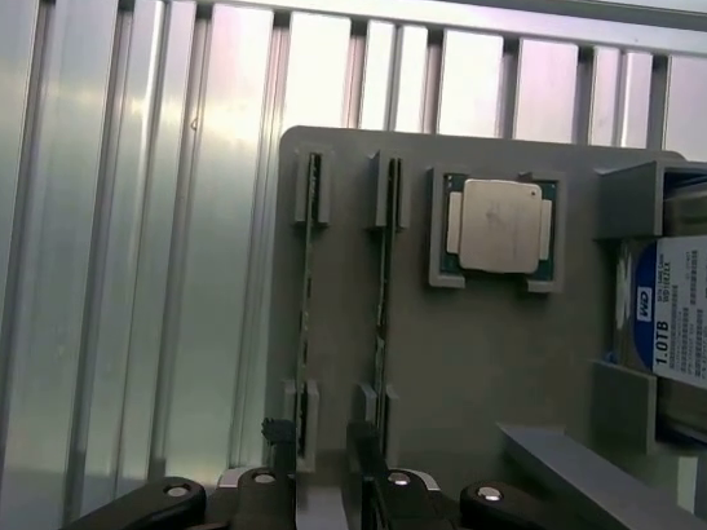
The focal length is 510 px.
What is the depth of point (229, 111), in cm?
25.8
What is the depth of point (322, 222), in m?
0.227
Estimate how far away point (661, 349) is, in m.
0.214
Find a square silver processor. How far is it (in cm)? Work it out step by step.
Location: (499, 219)
Endpoints: (449, 223), (548, 230)
Size in the image = sqrt((548 - 449)**2 + (230 - 223)**2) = 99 px
Real size ~ 4.8 cm
Distance = focal length * real size / size in the image = 510 * 4.8 / 99 = 24.7 cm
